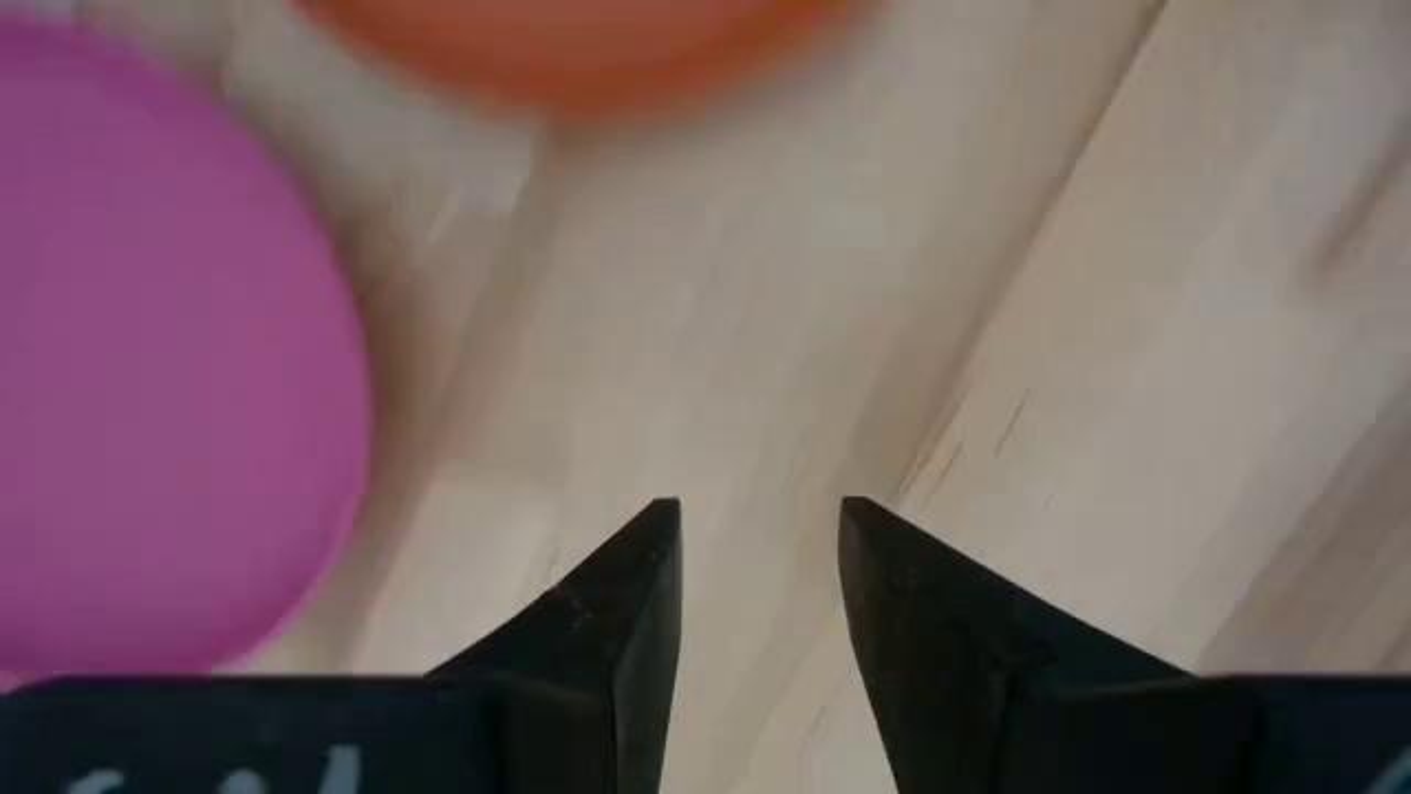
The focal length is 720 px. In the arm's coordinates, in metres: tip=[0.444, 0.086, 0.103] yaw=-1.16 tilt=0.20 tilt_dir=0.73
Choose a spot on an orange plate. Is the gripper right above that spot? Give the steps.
Orange plate: pixel (565, 56)
Spot straight below the gripper: (760, 403)
Gap right in the picture ≈ -0.055 m
Gap up in the picture ≈ 0.098 m
Picture right, in the arm's axes = (cos(yaw), sin(yaw)) = (cos(-1.16), sin(-1.16)) = (0.399, -0.917)
Picture up, in the arm's axes = (-sin(yaw), cos(yaw)) = (0.917, 0.399)
Move = gap right · picture right + gap up · picture up = -0.055 · (0.399, -0.917) + 0.098 · (0.917, 0.399) = (0.068, 0.090) m
Target = tip + move = (0.444, 0.086) + (0.068, 0.090) = (0.512, 0.176) m
Distance to move = √(0.068² + 0.090²) = 0.113 m
Lined up (within 0.02 m)? 0.113 ≥ 0.02, so no
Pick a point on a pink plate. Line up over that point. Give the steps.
Pink plate: pixel (188, 404)
Spot straight below the gripper: (760, 403)
Gap right in the picture ≈ -0.183 m
Gap up in the picture ≈ -0.003 m
Picture right, in the arm's axes = (cos(yaw), sin(yaw)) = (cos(-1.16), sin(-1.16)) = (0.399, -0.917)
Picture up, in the arm's axes = (-sin(yaw), cos(yaw)) = (0.917, 0.399)
Move = gap right · picture right + gap up · picture up = -0.183 · (0.399, -0.917) + (-0.003) · (0.917, 0.399) = (-0.076, 0.167) m
Target = tip + move = (0.444, 0.086) + (-0.076, 0.167) = (0.368, 0.253) m
Distance to move = √((-0.076)² + 0.167²) = 0.183 m
Lined up before moving (within 0.02 m)? 0.183 ≥ 0.02, so no
